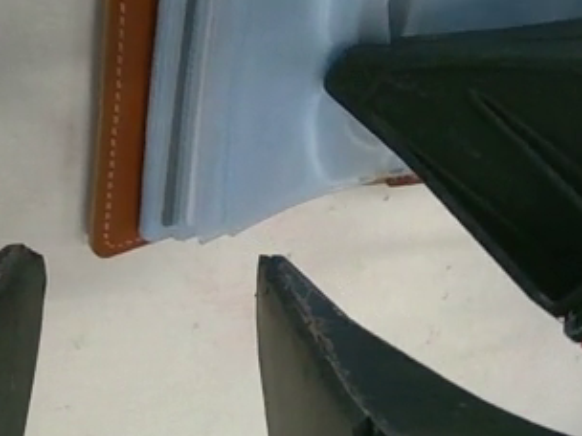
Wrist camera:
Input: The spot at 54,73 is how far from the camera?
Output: Roughly 17.7 centimeters.
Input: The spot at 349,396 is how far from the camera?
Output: Roughly 8.4 centimeters.
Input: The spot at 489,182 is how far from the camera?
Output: Roughly 20.9 centimeters.
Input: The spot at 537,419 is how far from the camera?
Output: Roughly 48.4 centimeters.
